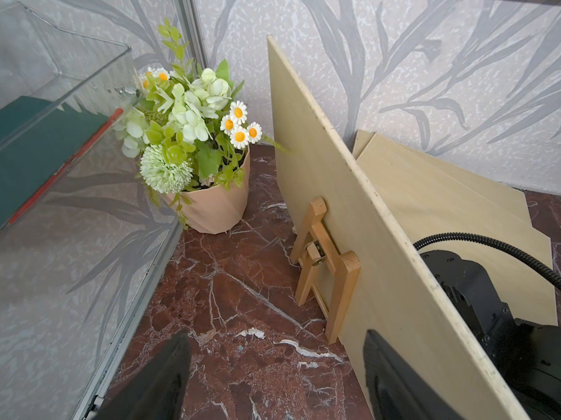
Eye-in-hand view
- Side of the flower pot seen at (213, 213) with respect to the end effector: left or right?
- left
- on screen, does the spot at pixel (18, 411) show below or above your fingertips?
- below
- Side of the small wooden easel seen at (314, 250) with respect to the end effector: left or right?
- right
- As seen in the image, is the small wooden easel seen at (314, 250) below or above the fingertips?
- above
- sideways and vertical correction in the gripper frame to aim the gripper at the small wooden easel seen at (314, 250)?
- 4.8cm to the right / 9.4cm down
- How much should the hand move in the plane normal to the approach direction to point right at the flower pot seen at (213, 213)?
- 12.0cm to the left / 12.4cm down
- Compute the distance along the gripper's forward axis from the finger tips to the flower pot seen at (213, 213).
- 33.6cm
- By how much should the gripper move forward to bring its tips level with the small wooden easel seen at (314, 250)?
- 18.6cm
